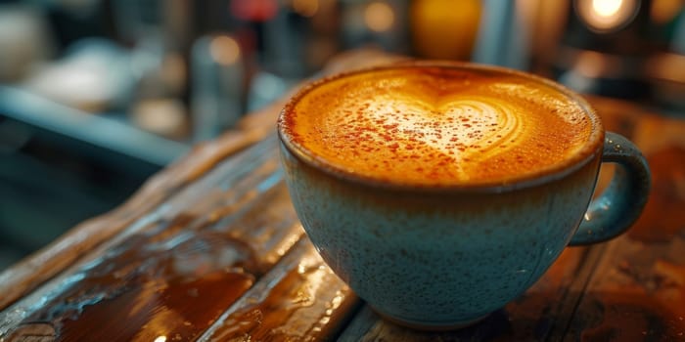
how long is the cup rim at pixel x=488, y=186 actually, not in the image 9.6 centimetres.
width of the ceramic cup at pixel x=460, y=227? 10.1 centimetres.
what depth is the cup handle at pixel x=616, y=193 at 31.2 centimetres.
